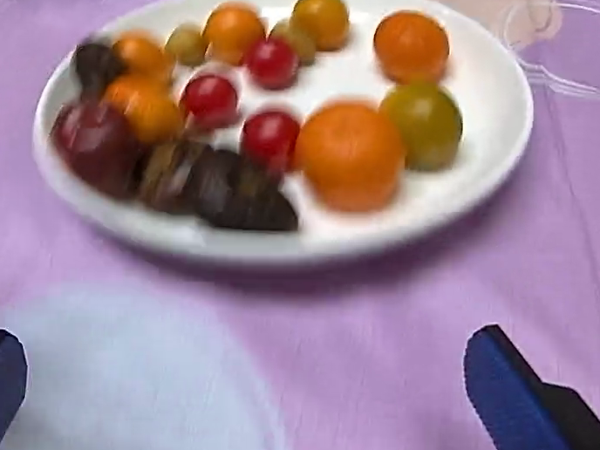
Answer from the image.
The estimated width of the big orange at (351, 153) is 45 millimetres.
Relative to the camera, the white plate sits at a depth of 271 millimetres.
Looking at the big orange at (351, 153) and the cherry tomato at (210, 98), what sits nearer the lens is the big orange.
